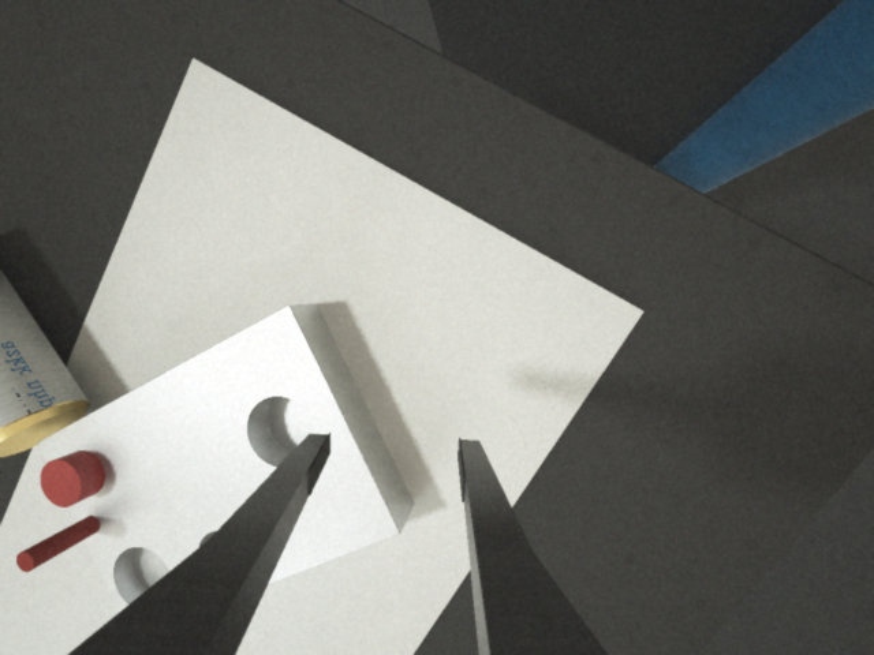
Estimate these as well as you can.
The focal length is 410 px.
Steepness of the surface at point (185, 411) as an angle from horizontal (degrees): 0
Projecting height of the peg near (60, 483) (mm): 13
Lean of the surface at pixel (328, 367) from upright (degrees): 1
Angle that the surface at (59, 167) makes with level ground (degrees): 0
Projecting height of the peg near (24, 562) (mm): 33
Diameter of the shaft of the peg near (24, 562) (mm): 11
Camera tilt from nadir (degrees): 11
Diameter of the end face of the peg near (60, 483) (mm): 27
